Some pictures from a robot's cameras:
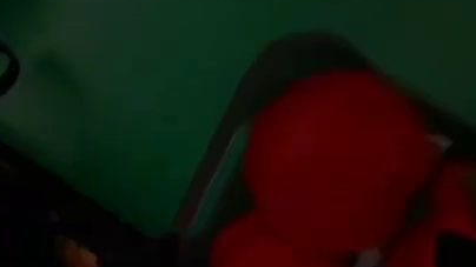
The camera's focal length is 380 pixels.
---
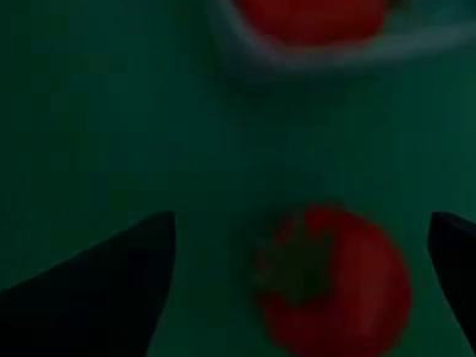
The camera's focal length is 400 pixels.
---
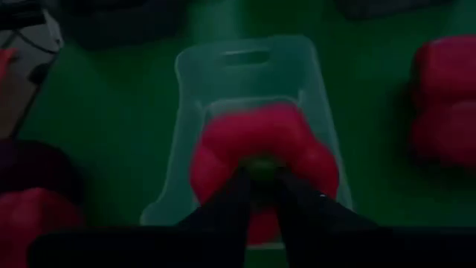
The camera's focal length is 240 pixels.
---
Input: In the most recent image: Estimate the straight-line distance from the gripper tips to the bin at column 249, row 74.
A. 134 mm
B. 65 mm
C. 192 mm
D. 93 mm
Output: C
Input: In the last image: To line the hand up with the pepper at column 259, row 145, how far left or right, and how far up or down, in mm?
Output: left 1 mm / up 12 mm
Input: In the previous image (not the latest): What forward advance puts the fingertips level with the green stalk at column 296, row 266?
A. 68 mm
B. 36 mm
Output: B
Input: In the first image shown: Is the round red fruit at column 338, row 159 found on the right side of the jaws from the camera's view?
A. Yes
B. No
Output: A
